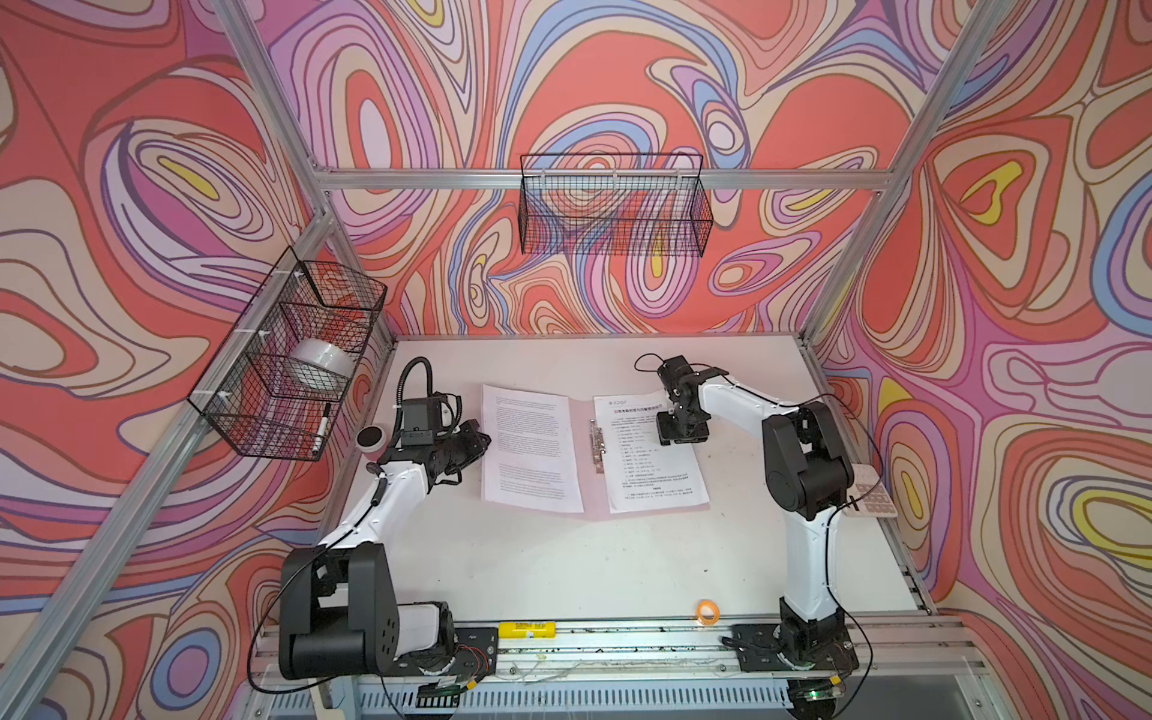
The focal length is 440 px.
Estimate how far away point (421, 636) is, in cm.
63.4
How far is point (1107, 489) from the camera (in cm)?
54.6
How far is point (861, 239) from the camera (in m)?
1.030
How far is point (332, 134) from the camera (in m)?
0.864
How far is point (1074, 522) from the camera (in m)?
0.596
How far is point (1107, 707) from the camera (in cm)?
56.2
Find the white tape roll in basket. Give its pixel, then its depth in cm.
(324, 365), 73.5 cm
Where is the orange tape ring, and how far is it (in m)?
(704, 605), 0.790 m
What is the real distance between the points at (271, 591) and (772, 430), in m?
0.886
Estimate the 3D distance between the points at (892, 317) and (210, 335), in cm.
125.0
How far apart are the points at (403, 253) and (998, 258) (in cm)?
116.6
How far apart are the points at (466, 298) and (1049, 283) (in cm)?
112.1
